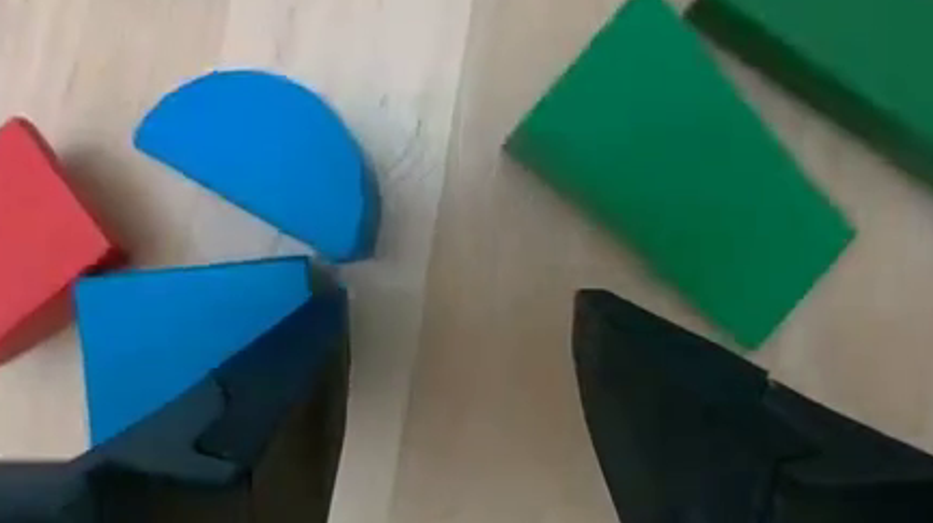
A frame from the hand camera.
Query: To drag a cursor across this photo from the blue block located at 244,130 to the green block located at 641,136, which way would you move the mouse, right or left?
Result: Right
Query: Suppose the picture is shown in a mirror. Does the green block located at 641,136 then appear on the left?
Result: Yes
